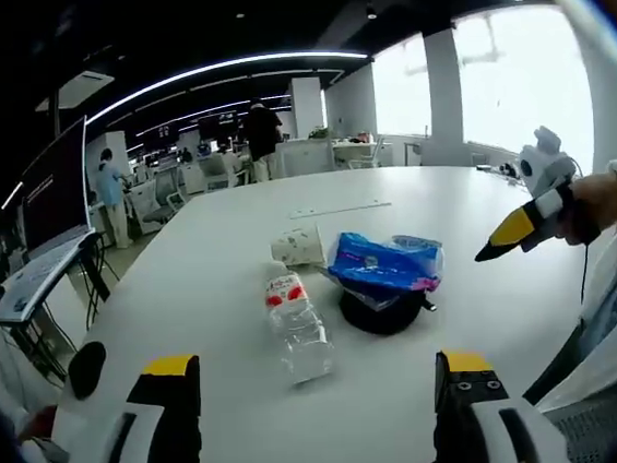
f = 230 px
<question>Please, the length of the cup in centimetres? Return JSON.</question>
<answer>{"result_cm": 8.4}</answer>
<question>The cup less wide than 3 cm? Return JSON.</question>
<answer>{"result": false}</answer>
<question>Between the cup near (x=299, y=246) and the bottle near (x=299, y=331), what's the distance in centimetres? Return JSON.</question>
<answer>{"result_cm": 16.9}</answer>
